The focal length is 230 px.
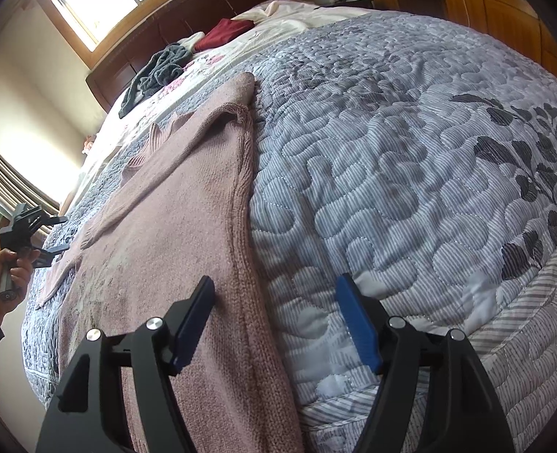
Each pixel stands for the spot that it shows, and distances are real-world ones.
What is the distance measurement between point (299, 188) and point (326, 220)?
3.0 cm

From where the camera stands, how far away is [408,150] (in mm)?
117

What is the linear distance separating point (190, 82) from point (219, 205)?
0.77 m

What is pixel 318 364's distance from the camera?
0.297 ft

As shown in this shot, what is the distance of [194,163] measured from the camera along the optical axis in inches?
8.89

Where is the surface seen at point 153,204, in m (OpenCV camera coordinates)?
(-0.146, -0.025, 0.234)

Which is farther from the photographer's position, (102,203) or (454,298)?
(102,203)

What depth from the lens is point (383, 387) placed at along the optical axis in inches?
1.82

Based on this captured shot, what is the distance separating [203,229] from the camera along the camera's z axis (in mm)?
158

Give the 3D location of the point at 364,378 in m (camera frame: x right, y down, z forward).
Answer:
(0.039, 0.068, 0.079)

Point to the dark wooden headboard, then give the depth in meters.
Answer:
(136,53), 1.105 meters

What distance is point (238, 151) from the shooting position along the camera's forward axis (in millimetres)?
189

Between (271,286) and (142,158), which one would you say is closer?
(271,286)

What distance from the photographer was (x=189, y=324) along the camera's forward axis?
0.08 metres

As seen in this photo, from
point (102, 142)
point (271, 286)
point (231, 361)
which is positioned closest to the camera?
point (231, 361)

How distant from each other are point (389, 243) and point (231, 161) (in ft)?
0.47

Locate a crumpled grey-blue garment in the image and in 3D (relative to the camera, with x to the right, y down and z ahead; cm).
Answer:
(158,71), at (-60.7, -78.6, 81.9)

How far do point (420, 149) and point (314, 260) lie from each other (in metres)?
0.10

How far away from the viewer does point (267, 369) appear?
0.09m
